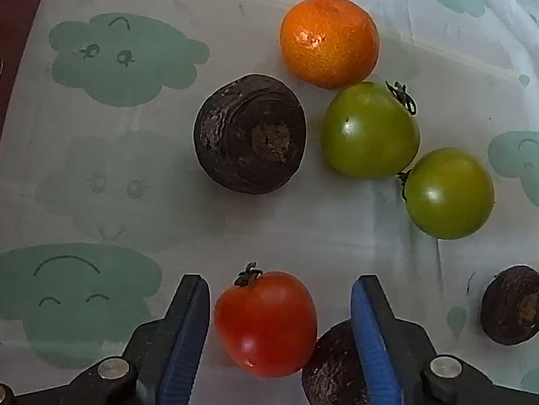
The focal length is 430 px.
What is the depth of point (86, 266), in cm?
13.4
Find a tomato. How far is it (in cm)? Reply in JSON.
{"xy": [264, 317], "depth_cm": 11.8}
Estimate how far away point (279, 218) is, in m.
0.158
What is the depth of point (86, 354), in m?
0.125
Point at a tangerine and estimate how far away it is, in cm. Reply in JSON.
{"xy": [329, 42], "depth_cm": 15.4}
